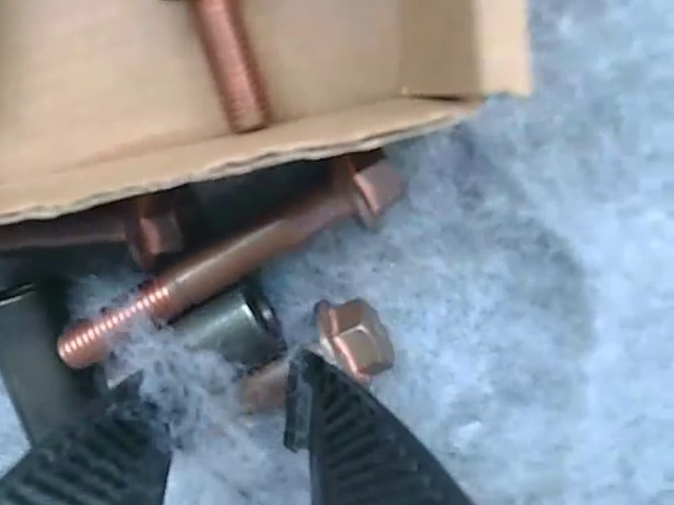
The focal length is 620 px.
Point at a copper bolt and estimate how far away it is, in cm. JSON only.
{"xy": [364, 186], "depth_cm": 10.8}
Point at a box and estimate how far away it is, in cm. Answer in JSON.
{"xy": [389, 22], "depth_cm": 10.8}
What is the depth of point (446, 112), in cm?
8.1
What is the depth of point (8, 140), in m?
0.124
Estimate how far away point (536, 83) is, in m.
0.108
